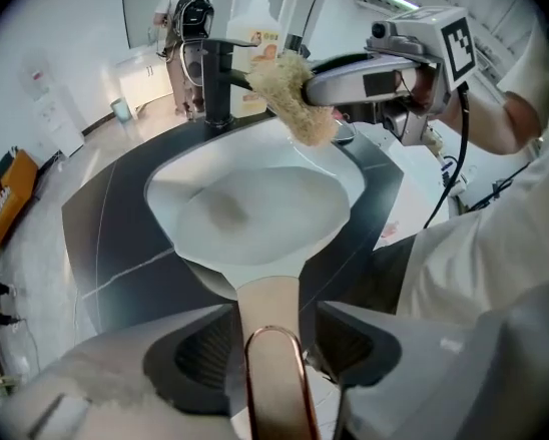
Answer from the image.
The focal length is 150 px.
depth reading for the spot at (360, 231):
26 centimeters
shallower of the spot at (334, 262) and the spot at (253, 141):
the spot at (334, 262)
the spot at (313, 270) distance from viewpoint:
21 centimeters
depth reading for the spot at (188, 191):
23 centimeters
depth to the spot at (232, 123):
31 centimeters
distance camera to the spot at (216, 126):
30 centimeters
